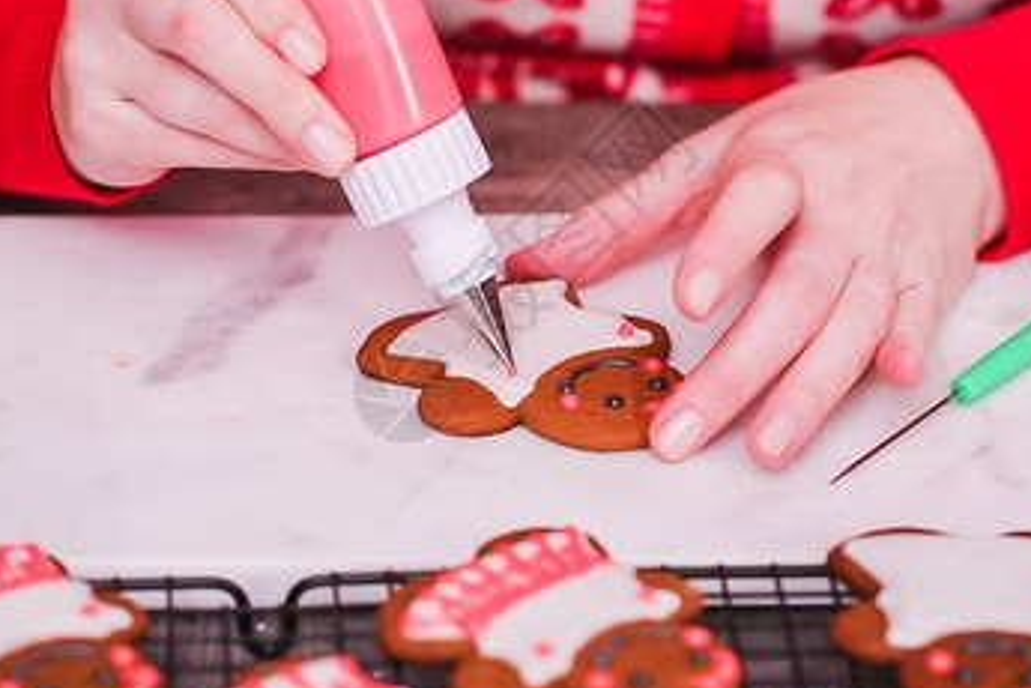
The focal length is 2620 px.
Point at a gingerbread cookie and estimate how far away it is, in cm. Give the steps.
Pixel: (548, 375)
Edge pixels: (360, 357), (679, 378)
Size in pixels = √((679 - 360)² + (378 - 357)²) = 320 px
True size ≈ 10.5 cm
Depth = focal length × true size / size in pixels = 2620 × 10.5 / 320 = 86.0 cm
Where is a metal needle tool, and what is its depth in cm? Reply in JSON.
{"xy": [1002, 363], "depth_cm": 85.8}
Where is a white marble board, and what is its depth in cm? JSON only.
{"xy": [315, 450], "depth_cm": 82.8}
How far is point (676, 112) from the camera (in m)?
1.01
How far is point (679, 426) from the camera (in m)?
0.82
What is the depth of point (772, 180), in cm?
88.1
